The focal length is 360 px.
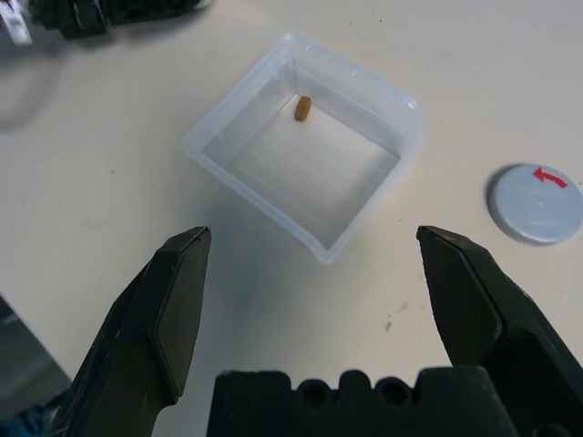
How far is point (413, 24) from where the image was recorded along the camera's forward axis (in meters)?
0.27

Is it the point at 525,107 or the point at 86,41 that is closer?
the point at 525,107

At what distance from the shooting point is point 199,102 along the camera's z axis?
268mm

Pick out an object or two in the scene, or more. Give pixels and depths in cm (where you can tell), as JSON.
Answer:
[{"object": "clear square plastic box", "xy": [339, 232]}, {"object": "medicine", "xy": [304, 107], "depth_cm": 24.5}]

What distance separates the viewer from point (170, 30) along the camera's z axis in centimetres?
30.2

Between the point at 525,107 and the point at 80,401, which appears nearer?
the point at 80,401

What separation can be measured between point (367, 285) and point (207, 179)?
0.12 metres

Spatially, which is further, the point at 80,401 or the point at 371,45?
the point at 371,45

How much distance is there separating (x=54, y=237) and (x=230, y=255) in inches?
4.85

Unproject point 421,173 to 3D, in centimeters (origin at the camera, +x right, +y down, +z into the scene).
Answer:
(8.4, -2.8, 22.5)

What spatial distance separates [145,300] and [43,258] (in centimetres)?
19.5

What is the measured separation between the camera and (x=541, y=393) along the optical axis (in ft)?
0.23

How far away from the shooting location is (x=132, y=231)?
0.23 meters

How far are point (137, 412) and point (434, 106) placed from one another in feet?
0.80

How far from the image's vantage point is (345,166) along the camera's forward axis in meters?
0.23

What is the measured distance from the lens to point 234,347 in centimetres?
19.9

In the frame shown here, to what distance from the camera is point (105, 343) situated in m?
0.07

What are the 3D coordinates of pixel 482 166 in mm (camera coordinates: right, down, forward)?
(122, -32, 223)
